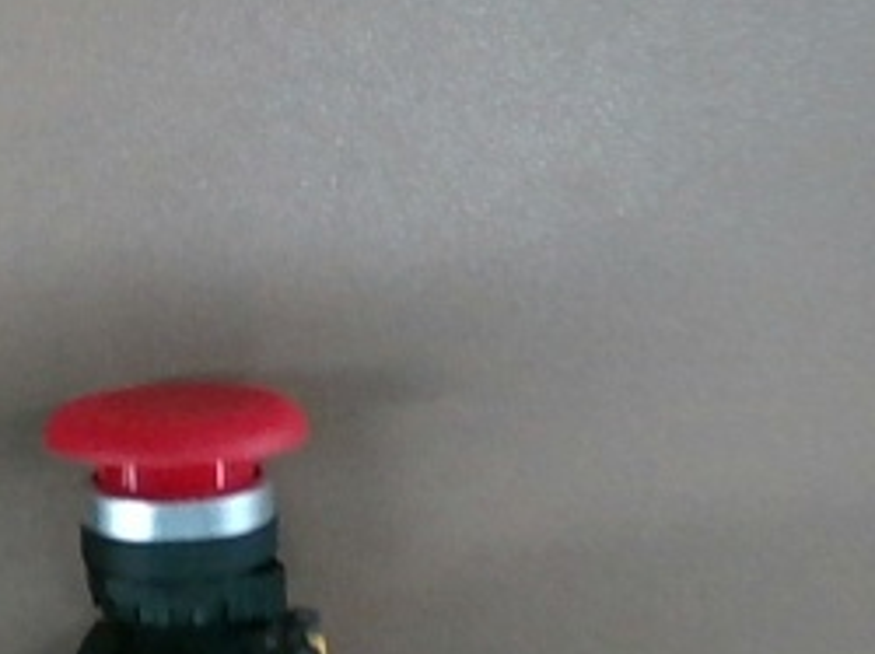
Prompt: What's the span of the red button at 162,442 along its longest direction?
A: 0.7 inches
B: 3.2 inches
C: 0.3 inches
D: 1.5 inches
Response: D

Prompt: Work out how far the red button at 162,442 is from the camera's viewpoint.
A: 4.5 inches
B: 13.1 inches
C: 7.7 inches
Response: C

